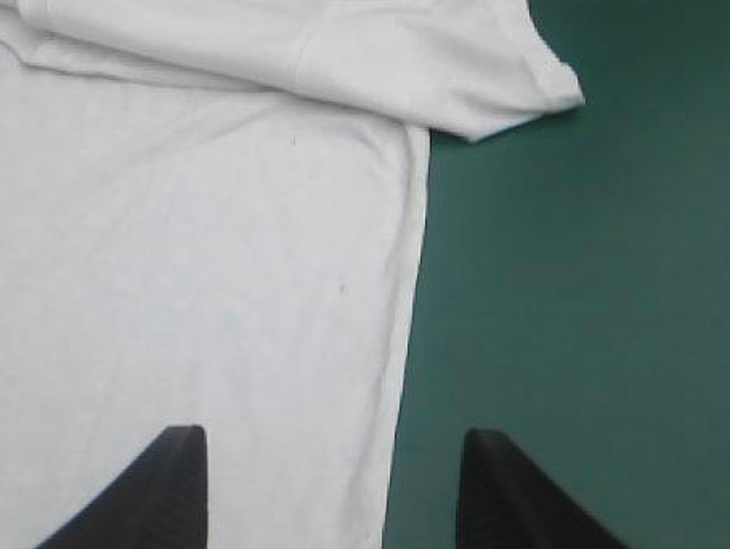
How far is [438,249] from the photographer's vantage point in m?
0.452

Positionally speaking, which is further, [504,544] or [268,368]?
[268,368]

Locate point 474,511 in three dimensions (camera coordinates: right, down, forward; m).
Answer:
(0.015, 0.033, 0.111)

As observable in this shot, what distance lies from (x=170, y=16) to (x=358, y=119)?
14.2cm

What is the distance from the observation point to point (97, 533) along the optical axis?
0.085 metres

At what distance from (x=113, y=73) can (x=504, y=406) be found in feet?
1.081

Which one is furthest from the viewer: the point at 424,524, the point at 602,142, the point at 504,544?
the point at 602,142

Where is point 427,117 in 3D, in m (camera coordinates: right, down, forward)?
(0.038, -0.095, 0.486)

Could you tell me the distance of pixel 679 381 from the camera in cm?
40.9

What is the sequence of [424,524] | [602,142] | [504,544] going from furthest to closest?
[602,142]
[424,524]
[504,544]

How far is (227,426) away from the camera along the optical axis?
0.393m

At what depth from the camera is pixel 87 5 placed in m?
0.512

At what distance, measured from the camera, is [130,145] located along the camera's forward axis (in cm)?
49.0

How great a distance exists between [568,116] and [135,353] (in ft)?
0.959

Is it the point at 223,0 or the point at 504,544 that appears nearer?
the point at 504,544

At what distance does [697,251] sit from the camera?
44.4 centimetres

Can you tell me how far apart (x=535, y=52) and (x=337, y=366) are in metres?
0.242

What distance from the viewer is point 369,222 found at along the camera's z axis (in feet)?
1.478

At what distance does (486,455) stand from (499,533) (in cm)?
1.2

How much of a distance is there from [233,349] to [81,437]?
9.1 centimetres

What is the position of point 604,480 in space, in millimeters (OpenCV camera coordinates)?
(114, 99, 388)

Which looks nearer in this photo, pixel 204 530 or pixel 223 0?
pixel 204 530

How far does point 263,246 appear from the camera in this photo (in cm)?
44.6
